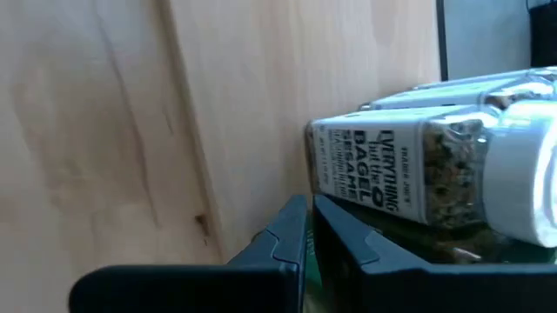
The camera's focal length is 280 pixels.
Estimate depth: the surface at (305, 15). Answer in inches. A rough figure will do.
6 in

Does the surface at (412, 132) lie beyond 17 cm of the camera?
No

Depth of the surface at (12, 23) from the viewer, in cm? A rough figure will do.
13 cm

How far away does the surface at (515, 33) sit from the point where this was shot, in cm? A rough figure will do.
207 cm

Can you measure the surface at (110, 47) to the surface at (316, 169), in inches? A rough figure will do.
5 in

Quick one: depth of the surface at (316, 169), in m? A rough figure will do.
0.16 m

